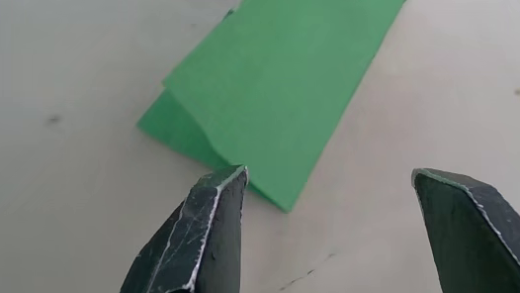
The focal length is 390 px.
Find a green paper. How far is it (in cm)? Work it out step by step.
Pixel: (258, 99)
Endpoints: (215, 28), (348, 101)
Span in the image = sqrt((348 - 215)^2 + (101 - 28)^2) = 152 px
Physical span ≈ 6.7 cm
Depth = focal length * physical span / span in the image = 390 * 6.7 / 152 = 17.2 cm
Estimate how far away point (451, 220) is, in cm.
8.1
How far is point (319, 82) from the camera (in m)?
0.18
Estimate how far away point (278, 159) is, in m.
0.15
